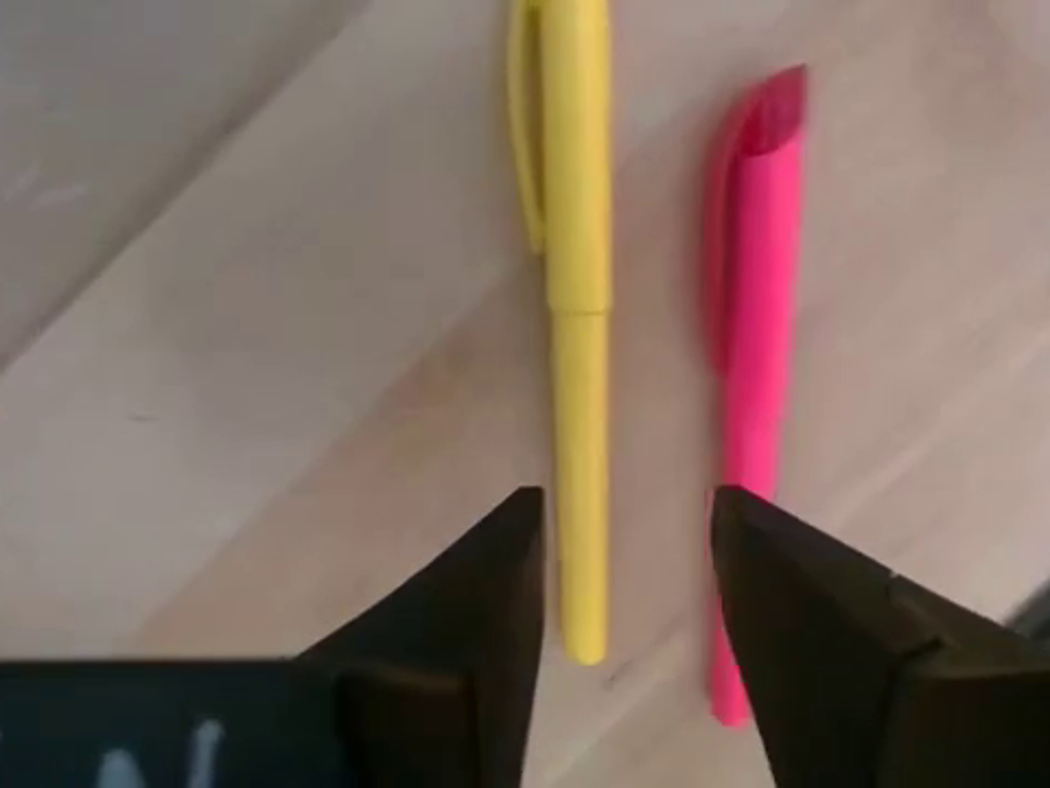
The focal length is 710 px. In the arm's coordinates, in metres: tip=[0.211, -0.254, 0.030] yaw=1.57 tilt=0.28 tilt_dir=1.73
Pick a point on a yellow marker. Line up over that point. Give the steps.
Yellow marker: at (569, 329)
Spot straight below the gripper: (588, 462)
Offset right in the picture ≈ -0.004 m
Offset up in the picture ≈ 0.026 m
Picture right, in the arm's axes = (cos(yaw), sin(yaw)) = (cos(1.57), sin(1.57)) = (0.001, 1.000)
Picture up, in the arm's axes = (-sin(yaw), cos(yaw)) = (-1.000, 0.001)
Move = offset right × picture right + offset up × picture up = -0.004 × (0.001, 1.000) + 0.026 × (-1.000, 0.001) = (-0.026, -0.004) m
Target = tip + move = (0.211, -0.254) + (-0.026, -0.004) = (0.185, -0.258) m
Distance to move = √((-0.026)² + (-0.004)²) = 0.026 m
Lined up already (within 0.02 m)? 0.026 ≥ 0.02, so no
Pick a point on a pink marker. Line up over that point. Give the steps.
Pink marker: at (760, 375)
Spot straight below the gripper: (588, 462)
Offset right in the picture ≈ 0.032 m
Offset up in the picture ≈ 0.016 m
Picture right, in the arm's axes = (cos(yaw), sin(yaw)) = (cos(1.57), sin(1.57)) = (0.001, 1.000)
Picture up, in the arm's axes = (-sin(yaw), cos(yaw)) = (-1.000, 0.001)
Move = offset right × picture right + offset up × picture up = 0.032 × (0.001, 1.000) + 0.016 × (-1.000, 0.001) = (-0.016, 0.032) m
Target = tip + move = (0.211, -0.254) + (-0.016, 0.032) = (0.195, -0.222) m
Distance to move = √((-0.016)² + 0.032²) = 0.036 m
Lined up already (within 0.02 m)? 0.036 ≥ 0.02, so no
